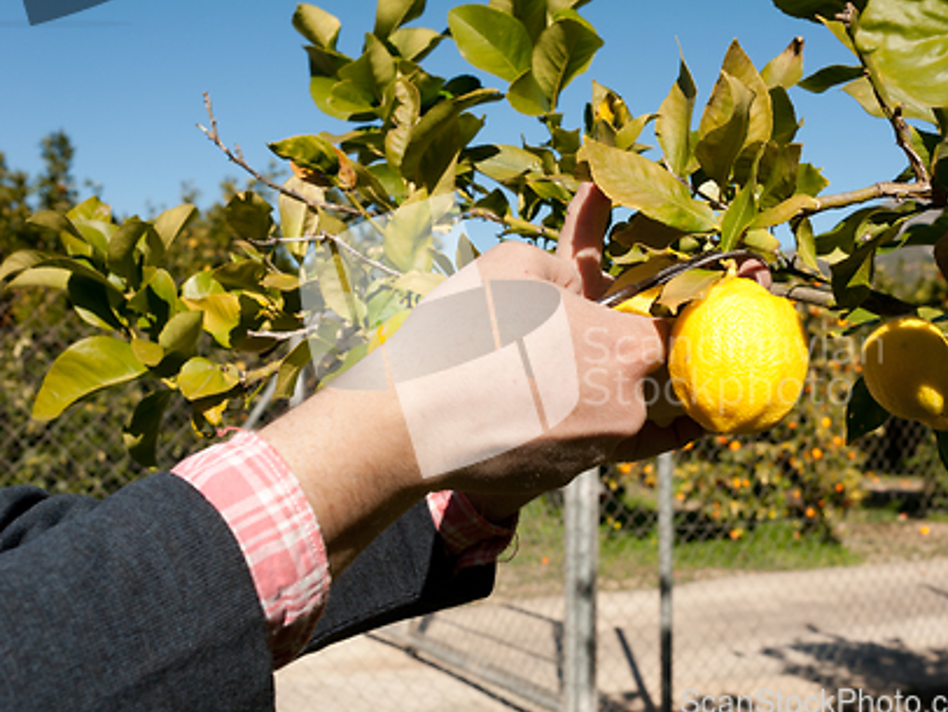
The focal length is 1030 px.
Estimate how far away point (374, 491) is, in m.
0.46
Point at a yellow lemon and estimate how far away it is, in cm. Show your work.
Position in the image: (739, 358)
Edges: (736, 433), (741, 278)
Size in the image = √((741 − 736)² + (433 − 278)²) = 155 px
Physical size ≈ 7.7 cm
Depth = focal length × physical size / size in the image = 1030 × 7.7 / 155 = 51.2 cm
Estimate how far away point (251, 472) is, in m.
0.45
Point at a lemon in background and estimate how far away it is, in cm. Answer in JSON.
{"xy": [918, 374], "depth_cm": 57.7}
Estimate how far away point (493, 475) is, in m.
0.49
